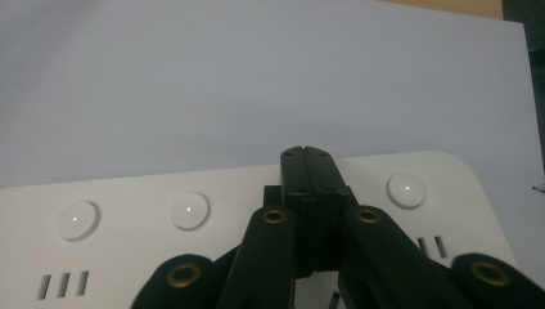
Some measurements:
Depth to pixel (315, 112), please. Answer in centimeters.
16.3 cm

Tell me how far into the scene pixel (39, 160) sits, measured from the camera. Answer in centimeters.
15.1 cm

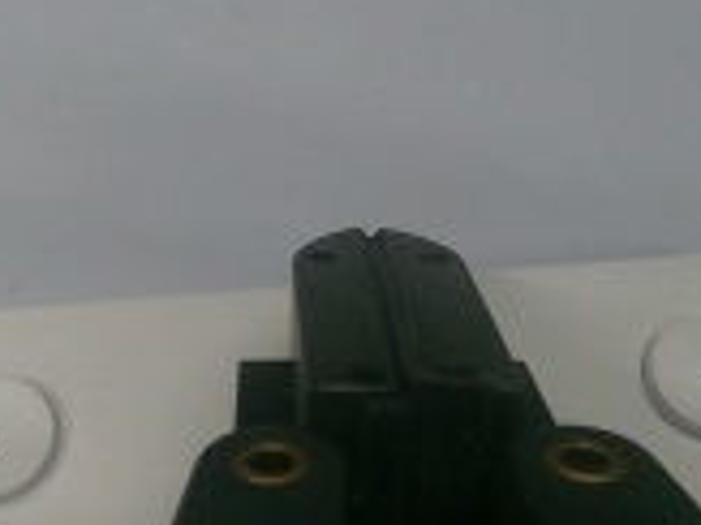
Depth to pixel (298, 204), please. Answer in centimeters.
15.6 cm

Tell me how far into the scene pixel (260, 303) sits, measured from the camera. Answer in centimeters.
10.8 cm

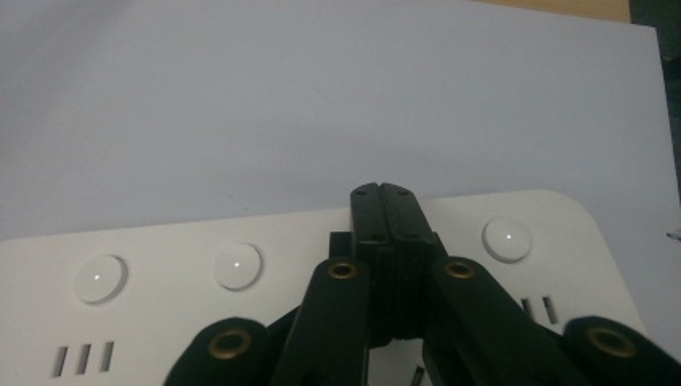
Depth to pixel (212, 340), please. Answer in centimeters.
5.7 cm

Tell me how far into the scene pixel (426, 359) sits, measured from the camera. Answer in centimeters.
7.4 cm

